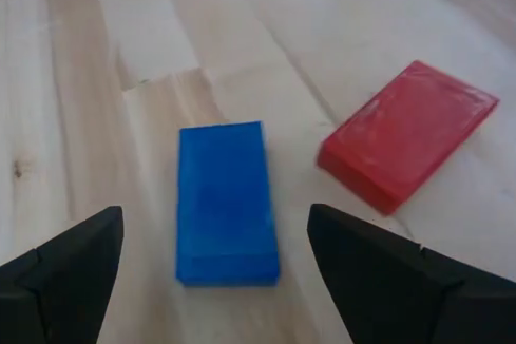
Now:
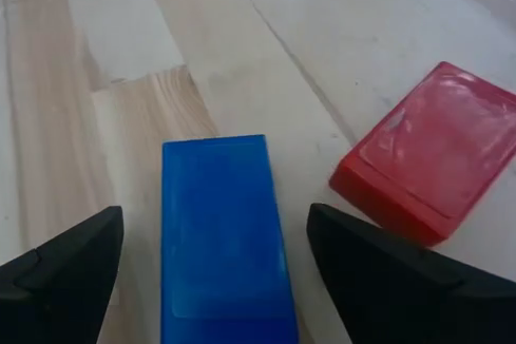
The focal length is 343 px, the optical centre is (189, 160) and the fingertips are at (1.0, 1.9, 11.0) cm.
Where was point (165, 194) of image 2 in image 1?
[181, 167]
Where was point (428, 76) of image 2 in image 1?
[402, 73]
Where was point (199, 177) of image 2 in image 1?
[208, 155]
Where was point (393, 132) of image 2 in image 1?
[367, 119]
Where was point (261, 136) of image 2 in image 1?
[258, 123]
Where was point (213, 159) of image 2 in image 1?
[220, 141]
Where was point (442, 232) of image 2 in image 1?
[401, 197]
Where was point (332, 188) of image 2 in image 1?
[316, 165]
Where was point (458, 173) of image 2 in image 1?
[419, 151]
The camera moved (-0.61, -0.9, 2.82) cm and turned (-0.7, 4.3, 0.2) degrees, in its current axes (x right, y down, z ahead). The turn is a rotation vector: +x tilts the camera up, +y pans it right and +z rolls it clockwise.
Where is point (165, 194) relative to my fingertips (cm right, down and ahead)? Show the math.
Match in image 1: (181, 167)
Lens distortion: small
Corrected for the turn = (181, 167) rotated by (0.7, -4.3, -0.2) degrees = (155, 163)
Disparity in y = 163 - 194 = -31 px
Pixels from centre = 163 - 160 = 3 px
Depth = (focal length * move down - pixels from centre * move ahead) / disparity = (343 * (-0.9) - 3 * 2.82) / (-31) = (-308.7 - 8.46) / (-31) = -317.16 / (-31) = 10.2 cm
Right of the camera = (x - centre x) * depth / focal length = (165 - 189) * 10.2 / 343 = -0.7 cm
Down from the camera = (y - centre y) * depth / focal length = (194 - 160) * 10.2 / 343 = 1.0 cm
From the fingertips = (right, down, depth) - fingertips = (-0.7, 1.0, 10.2) - (1.0, 1.9, 11.0) = (-1.7, -0.9, -0.8) cm
If I closed now, would that point be between the fingertips? maybe
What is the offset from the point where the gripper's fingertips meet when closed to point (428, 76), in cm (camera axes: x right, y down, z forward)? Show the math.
Match in image 1: (402, 73)
Lens distortion: small
Corrected for the turn = (402, 73) rotated by (0.7, -4.3, -0.2) degrees = (368, 72)
Disparity in x = 368 - 428 = -60 px
Pixels from centre = 368 - 189 = 179 px
Depth = (focal length * move right - pixels from centre * move ahead) / disparity = (343 * (-0.61) - 179 * 2.82) / (-60) = (-209.23 - 504.78) / (-60) = -714.01 / (-60) = 11.9 cm
Right of the camera = (x - centre x) * depth / focal length = (428 - 189) * 11.9 / 343 = 8.3 cm
Down from the camera = (y - centre y) * depth / focal length = (76 - 160) * 11.9 / 343 = -2.9 cm
From the fingertips = (right, down, depth) - fingertips = (8.3, -2.9, 11.9) - (1.0, 1.9, 11.0) = (7.3, -4.8, 0.9) cm
If I closed now, would that point be between the fingertips? no
